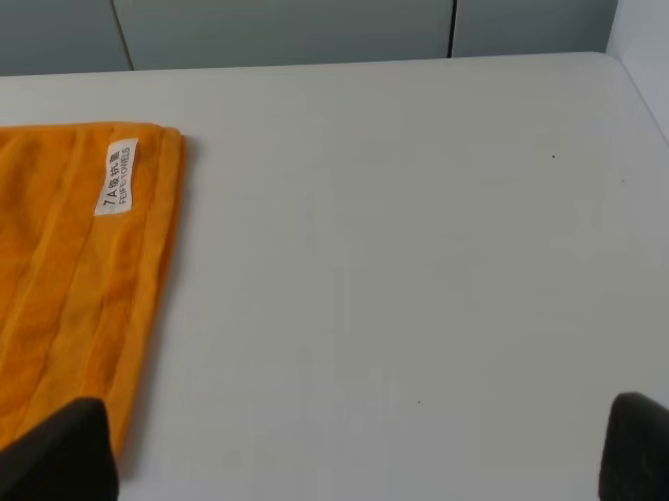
Is the towel nearer the camera than pixel (x=543, y=121), or is it the reverse? Return JSON.

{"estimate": "towel"}

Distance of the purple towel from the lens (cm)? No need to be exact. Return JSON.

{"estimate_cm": null}

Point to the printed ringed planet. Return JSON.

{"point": null}

What is the depth value of pixel (x=517, y=88) (cm)? No need to be exact. Return JSON.

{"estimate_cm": 59}

What is the true 3D distance from pixel (x=327, y=385) to pixel (x=319, y=143) (cm)? No need to be exact. Return JSON.

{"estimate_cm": 23}

